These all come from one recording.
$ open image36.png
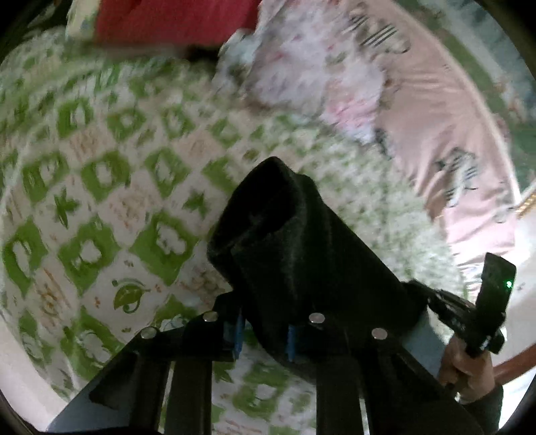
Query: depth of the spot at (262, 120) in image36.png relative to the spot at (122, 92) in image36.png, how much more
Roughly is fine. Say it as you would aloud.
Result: one hundred twenty-six millimetres
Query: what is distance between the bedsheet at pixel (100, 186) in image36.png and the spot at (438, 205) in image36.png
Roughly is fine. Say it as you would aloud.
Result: seven hundred ninety-seven millimetres
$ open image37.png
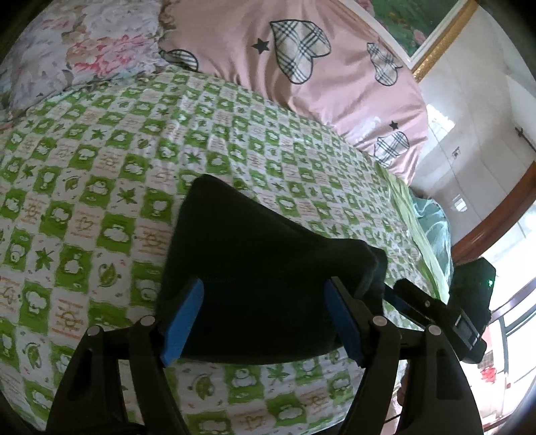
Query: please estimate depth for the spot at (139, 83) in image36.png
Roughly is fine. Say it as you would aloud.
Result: one hundred seventy-five millimetres
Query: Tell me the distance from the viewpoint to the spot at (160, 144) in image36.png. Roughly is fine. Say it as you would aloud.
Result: one hundred sixty-seven millimetres
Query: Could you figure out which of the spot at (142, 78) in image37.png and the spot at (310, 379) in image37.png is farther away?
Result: the spot at (142, 78) in image37.png
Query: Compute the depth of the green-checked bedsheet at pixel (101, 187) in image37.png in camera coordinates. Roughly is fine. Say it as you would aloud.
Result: one hundred eighty-six millimetres
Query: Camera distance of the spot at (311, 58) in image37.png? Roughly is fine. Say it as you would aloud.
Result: four hundred twenty-three millimetres
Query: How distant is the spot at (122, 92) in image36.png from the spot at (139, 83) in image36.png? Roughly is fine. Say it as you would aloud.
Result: thirty-two millimetres
